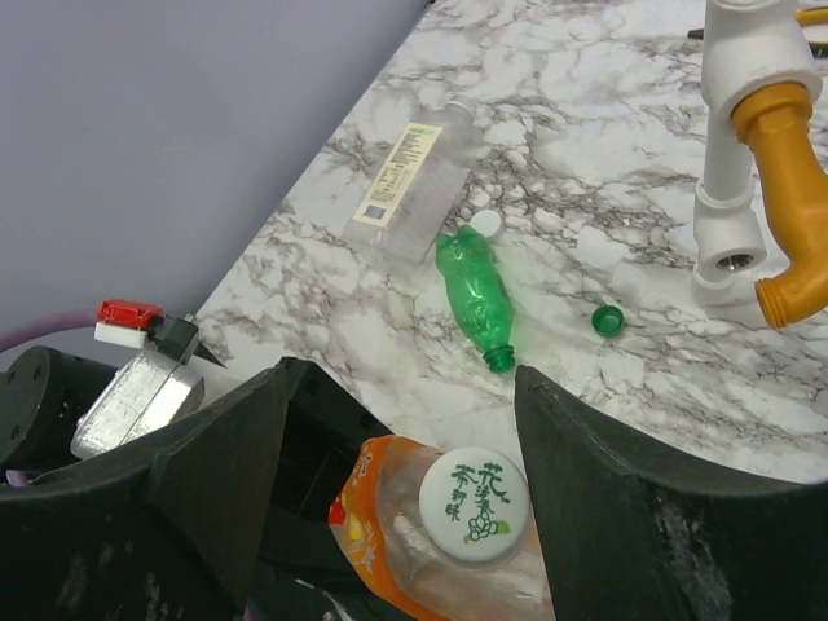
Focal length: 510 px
Relative to the gripper's fingertips, the more distant of the slim green bottle located at (479, 298) and the small white cap located at (475, 505) is the slim green bottle.
Relative to the gripper's fingertips, the closer of the orange tap and the wide orange bottle located at (435, 529) is the wide orange bottle.
